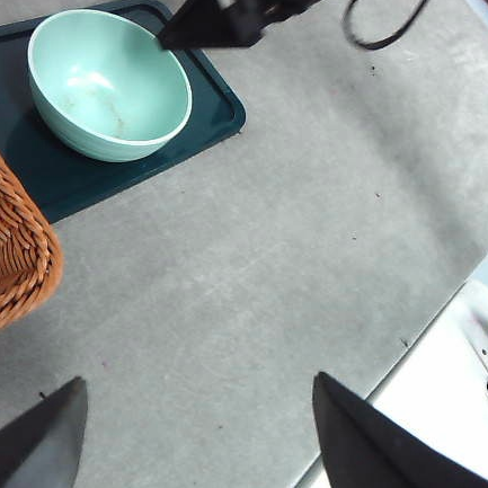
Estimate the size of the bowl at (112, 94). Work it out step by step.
Physical size: about 12.0 cm
Opposite edges: (42, 23), (163, 144)
Size in the image = sqrt((163 - 42)^2 + (144 - 23)^2) = 171 px
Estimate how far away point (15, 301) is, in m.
0.269
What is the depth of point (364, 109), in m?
0.591
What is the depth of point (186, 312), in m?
0.383
